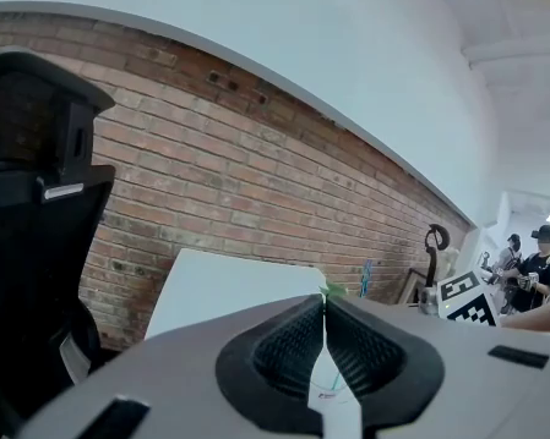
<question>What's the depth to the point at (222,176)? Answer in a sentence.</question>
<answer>Its depth is about 0.691 m.</answer>
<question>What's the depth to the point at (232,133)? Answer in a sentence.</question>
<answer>Its depth is about 0.655 m.</answer>
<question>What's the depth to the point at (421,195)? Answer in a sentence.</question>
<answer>Its depth is about 1.108 m.</answer>
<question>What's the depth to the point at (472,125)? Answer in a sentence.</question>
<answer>Its depth is about 0.954 m.</answer>
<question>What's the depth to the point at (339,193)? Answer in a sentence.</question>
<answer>Its depth is about 0.867 m.</answer>
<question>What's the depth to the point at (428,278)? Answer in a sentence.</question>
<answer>Its depth is about 0.788 m.</answer>
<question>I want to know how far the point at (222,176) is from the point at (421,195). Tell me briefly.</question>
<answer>Straight line: 1.370 m.</answer>
